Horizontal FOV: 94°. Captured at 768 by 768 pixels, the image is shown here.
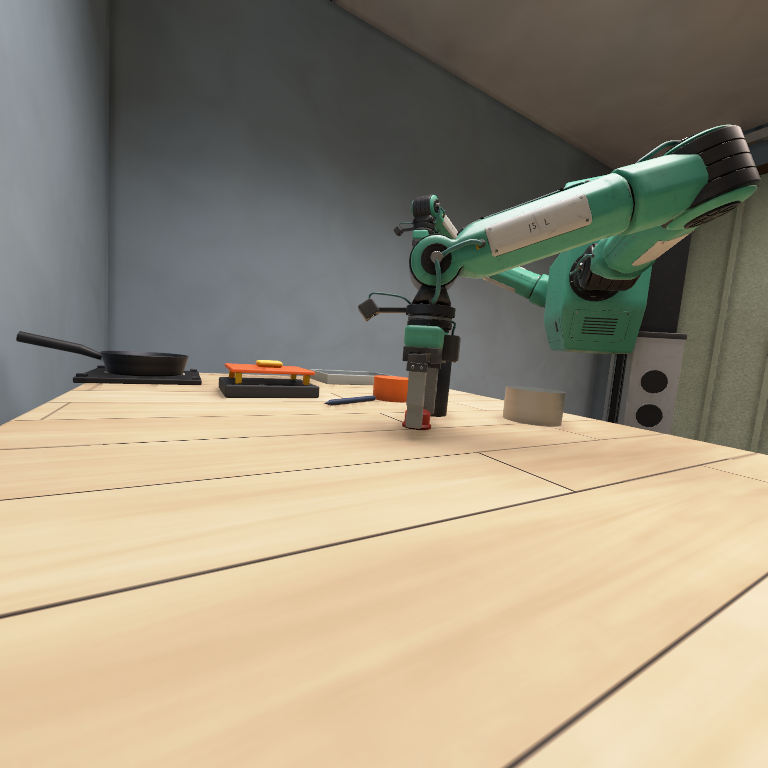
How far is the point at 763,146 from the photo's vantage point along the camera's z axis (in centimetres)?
274.0

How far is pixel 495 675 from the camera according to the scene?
124mm

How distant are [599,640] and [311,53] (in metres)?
2.79

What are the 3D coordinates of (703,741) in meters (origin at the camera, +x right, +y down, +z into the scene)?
(0.097, 0.109, 0.107)

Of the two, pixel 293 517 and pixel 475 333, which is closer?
pixel 293 517

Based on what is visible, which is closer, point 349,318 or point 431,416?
point 431,416

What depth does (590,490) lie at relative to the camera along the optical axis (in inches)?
12.48

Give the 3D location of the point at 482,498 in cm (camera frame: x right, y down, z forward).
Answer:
(7.8, 9.1, 27.9)

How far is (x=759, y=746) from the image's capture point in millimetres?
107

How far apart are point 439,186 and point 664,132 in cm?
206.9

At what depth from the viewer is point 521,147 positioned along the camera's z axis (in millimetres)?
2896

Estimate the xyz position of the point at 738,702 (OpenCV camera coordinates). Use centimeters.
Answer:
(12.2, 10.9, 12.1)

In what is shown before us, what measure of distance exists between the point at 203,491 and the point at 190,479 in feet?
0.09

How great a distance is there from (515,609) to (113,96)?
7.989 feet

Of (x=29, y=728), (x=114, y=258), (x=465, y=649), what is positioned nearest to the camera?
(x=29, y=728)

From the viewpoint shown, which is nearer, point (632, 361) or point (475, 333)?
point (632, 361)

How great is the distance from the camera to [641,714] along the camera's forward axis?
4.49 inches

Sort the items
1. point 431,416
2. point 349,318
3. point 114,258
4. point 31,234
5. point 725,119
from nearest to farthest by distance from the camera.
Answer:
point 431,416
point 31,234
point 114,258
point 349,318
point 725,119

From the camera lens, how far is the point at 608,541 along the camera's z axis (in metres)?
0.23

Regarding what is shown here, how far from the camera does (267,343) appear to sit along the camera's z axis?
2101 mm

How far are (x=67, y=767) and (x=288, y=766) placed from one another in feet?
0.18

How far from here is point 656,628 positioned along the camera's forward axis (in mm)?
153

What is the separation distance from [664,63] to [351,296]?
2514 millimetres
